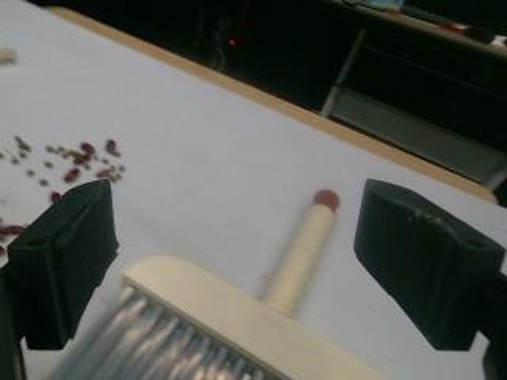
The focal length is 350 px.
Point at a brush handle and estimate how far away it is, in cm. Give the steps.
Pixel: (287, 288)
Endpoints: (287, 252), (316, 265)
Size in the image = √((316 − 287)² + (265 − 252)²) = 32 px
True size ≈ 2.2 cm
Depth = focal length × true size ÷ size in the image = 350 × 2.2 ÷ 32 = 24.1 cm
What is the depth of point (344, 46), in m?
1.545
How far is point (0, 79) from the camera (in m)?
0.363
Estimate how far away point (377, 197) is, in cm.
8.4
